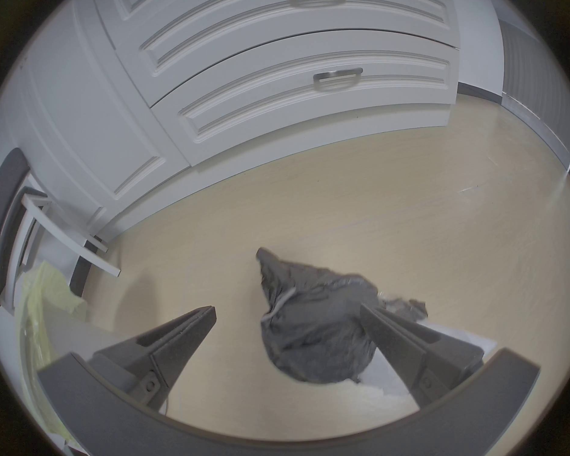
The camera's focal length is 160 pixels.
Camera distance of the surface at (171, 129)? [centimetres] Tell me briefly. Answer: The surface at (171, 129) is at a depth of 28.0 centimetres.
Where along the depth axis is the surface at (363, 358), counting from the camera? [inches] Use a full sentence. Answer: In this image, the depth of the surface at (363, 358) is roughly 3.0 inches.
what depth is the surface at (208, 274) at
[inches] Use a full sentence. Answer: The z-distance from the camera to the surface at (208, 274) is 10.1 inches.
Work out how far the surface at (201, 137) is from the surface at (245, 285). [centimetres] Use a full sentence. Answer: The segment joining the surface at (201, 137) and the surface at (245, 285) has a length of 34.2 centimetres.
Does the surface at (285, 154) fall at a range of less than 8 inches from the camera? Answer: No.
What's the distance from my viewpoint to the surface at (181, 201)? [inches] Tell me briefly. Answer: The depth of the surface at (181, 201) is 17.6 inches.
